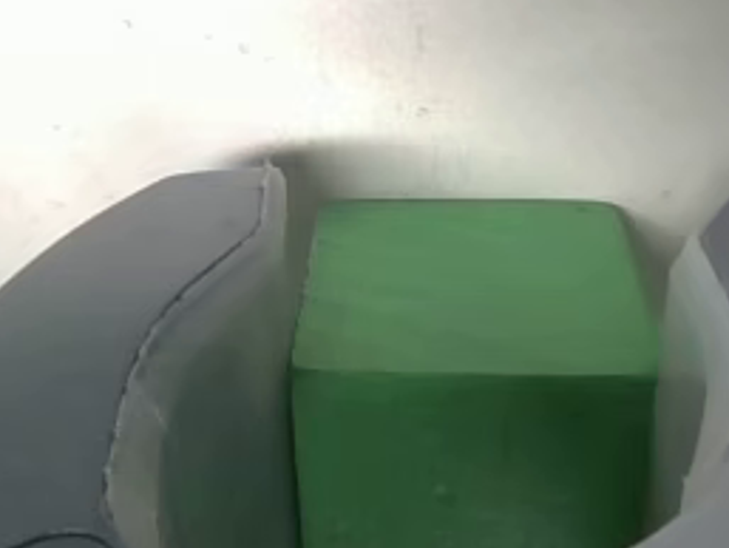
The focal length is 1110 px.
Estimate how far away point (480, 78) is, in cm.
14.2
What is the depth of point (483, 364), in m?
0.115
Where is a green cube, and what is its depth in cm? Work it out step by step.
Pixel: (475, 336)
Opposite edges: (293, 410), (650, 410)
Apparent span = 650 − 293 = 357 px
True span ≈ 3.7 cm
Depth = focal length × true span / apparent span = 1110 × 3.7 / 357 = 11.5 cm
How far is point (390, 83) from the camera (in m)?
0.144
